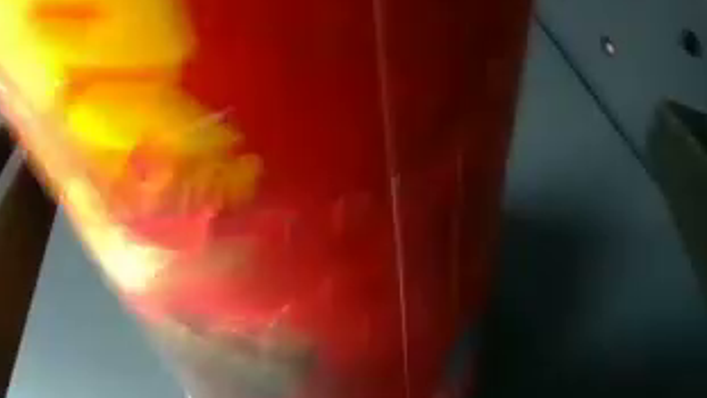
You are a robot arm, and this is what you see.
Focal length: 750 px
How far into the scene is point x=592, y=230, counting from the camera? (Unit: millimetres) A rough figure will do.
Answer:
Roughly 188 mm from the viewpoint.
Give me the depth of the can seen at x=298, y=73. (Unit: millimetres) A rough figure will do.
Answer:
61 mm.
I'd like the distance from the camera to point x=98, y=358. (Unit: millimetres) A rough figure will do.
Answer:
About 182 mm.
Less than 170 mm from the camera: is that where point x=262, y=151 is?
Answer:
yep
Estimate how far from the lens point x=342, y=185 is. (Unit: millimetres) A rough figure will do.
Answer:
Roughly 75 mm from the viewpoint.
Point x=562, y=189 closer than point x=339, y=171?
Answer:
nope
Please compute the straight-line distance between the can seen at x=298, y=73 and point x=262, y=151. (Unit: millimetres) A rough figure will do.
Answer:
Estimated: 10 mm.
